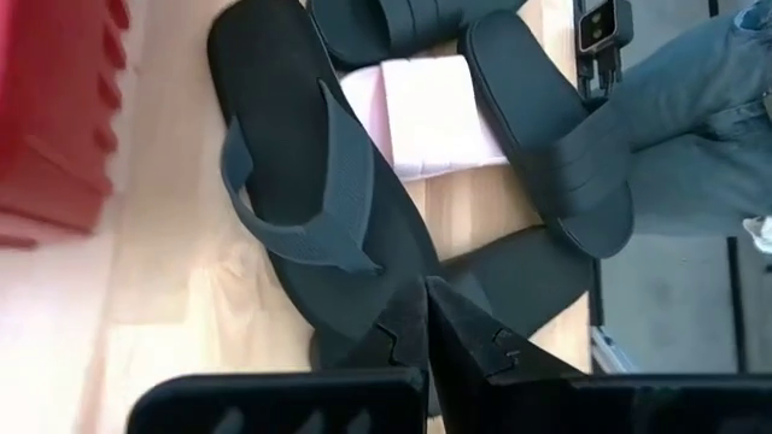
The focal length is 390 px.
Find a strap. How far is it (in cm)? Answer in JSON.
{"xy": [422, 19], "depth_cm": 31.5}
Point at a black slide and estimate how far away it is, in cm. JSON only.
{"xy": [376, 30], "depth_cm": 32.6}
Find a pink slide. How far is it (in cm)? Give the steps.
Position in the image: (408, 94)
Edges: (397, 59), (444, 173)
Span in pixels = √((444 - 397)² + (173 - 59)²) = 123 px
Physical span ≈ 10.0 cm
Depth = focal length × physical span / span in pixels = 390 × 10.0 / 123 = 31.7 cm
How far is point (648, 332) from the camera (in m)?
1.59
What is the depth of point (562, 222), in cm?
33.5
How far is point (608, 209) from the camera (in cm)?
32.5
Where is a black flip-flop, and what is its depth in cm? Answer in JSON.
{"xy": [572, 169], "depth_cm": 30.8}
